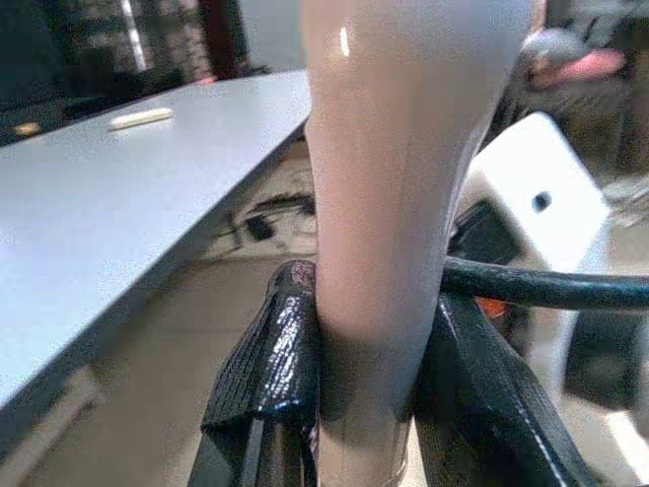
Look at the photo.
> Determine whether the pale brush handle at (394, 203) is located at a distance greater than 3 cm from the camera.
yes
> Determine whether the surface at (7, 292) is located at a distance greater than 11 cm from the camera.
yes
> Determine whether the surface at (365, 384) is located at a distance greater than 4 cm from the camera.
yes
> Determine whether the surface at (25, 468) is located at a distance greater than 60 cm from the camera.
yes
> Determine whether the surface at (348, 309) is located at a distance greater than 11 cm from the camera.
no
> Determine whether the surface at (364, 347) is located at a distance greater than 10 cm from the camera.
no
